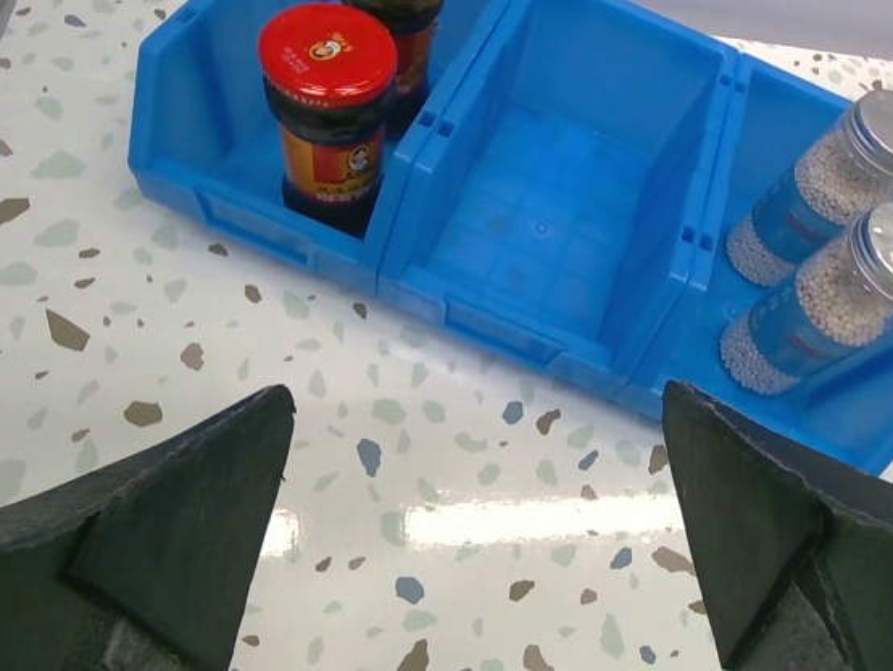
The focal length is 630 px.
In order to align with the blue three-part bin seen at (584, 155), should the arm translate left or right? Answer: right
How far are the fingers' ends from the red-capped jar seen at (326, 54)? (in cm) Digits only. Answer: 22.4
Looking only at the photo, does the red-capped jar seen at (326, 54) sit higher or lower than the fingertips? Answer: higher
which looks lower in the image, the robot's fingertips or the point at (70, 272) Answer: the robot's fingertips
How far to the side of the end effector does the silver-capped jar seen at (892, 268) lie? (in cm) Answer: 19.3 right
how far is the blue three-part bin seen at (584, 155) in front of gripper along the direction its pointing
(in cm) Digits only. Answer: 32.7
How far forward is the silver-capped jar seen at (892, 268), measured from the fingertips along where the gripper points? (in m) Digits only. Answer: 0.127
